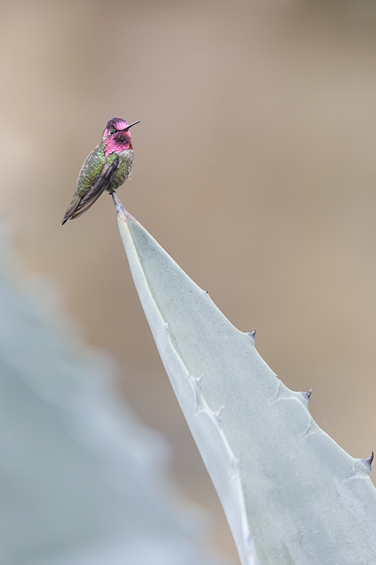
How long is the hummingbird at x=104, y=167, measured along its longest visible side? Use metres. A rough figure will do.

0.09 m

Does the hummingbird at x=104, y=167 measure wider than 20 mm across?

Yes

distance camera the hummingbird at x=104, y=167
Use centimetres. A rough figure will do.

46 cm

